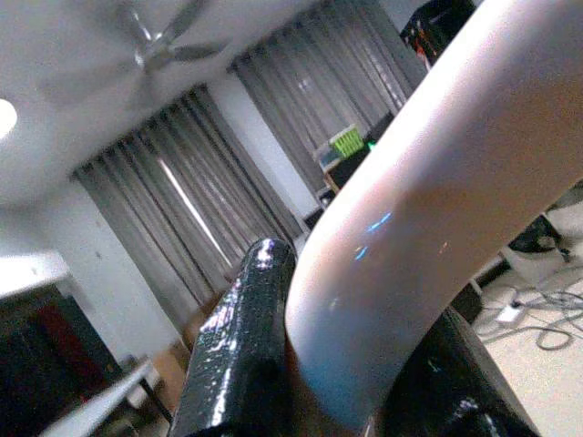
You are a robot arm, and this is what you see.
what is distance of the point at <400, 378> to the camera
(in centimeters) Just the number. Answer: 6.2
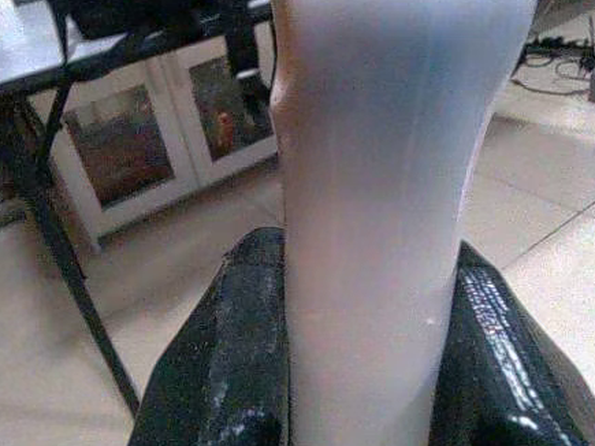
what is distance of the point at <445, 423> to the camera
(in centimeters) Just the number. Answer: 7.0
